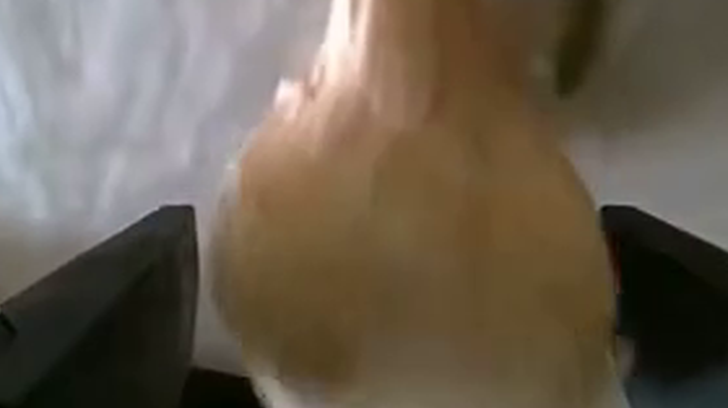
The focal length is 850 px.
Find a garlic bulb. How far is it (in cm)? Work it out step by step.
Pixel: (414, 274)
Edges: (213, 297), (555, 138)
Size in pixels = √((555 - 213)² + (297 - 138)²) = 377 px
Physical size ≈ 3.6 cm
Depth = focal length · physical size / size in pixels = 850 · 3.6 / 377 = 8.1 cm
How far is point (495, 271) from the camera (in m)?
0.076
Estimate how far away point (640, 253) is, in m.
0.093
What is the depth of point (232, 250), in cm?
8.0
